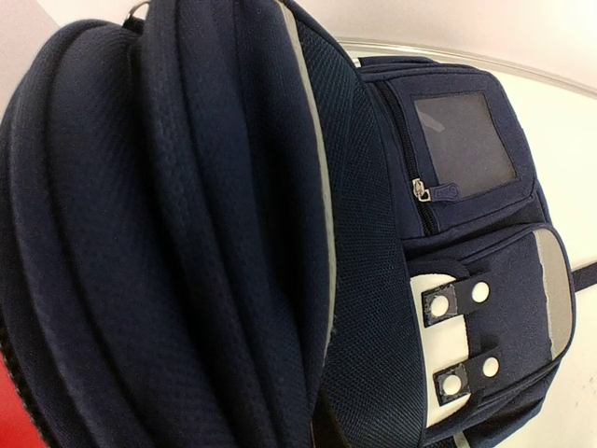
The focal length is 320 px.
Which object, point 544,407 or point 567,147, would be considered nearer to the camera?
point 544,407

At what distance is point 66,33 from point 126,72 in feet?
0.066

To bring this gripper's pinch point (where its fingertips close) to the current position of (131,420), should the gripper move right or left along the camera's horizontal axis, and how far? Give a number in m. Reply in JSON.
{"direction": "left", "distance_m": 0.032}

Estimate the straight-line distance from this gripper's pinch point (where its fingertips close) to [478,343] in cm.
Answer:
16.9

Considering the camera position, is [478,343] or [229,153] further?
[478,343]

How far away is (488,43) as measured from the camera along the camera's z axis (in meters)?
0.368

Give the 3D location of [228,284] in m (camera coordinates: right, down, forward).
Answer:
(-0.012, 0.011, 0.058)

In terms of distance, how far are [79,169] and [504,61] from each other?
0.558 meters

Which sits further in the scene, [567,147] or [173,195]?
[567,147]

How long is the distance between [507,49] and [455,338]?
1.437 ft

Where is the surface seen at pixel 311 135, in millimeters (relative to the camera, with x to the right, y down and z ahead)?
(5, -22, 76)

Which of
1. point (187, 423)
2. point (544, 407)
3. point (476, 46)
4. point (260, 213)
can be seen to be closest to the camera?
point (187, 423)

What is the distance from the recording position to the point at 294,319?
7.1 centimetres

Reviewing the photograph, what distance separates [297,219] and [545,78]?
1.749 ft

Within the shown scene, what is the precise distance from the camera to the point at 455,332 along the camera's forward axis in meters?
0.196

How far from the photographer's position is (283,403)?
60 mm

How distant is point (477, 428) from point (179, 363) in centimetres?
25.1

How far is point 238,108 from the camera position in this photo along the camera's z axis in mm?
69

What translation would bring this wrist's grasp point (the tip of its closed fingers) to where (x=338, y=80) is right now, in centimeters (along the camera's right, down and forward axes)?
(1.7, -11.0, 2.8)

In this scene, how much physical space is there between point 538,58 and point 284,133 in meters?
0.525

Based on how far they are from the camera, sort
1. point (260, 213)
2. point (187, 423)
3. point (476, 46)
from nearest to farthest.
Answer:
point (187, 423) < point (260, 213) < point (476, 46)

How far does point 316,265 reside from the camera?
0.073m

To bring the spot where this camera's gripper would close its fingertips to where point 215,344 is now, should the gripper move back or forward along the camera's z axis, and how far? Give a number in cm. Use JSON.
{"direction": "back", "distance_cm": 3.8}

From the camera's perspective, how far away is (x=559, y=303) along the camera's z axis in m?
0.188

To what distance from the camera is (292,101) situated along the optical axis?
0.248ft

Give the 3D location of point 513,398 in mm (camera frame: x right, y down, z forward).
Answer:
(170, 133, 181)

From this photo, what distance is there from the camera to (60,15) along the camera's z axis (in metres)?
0.450
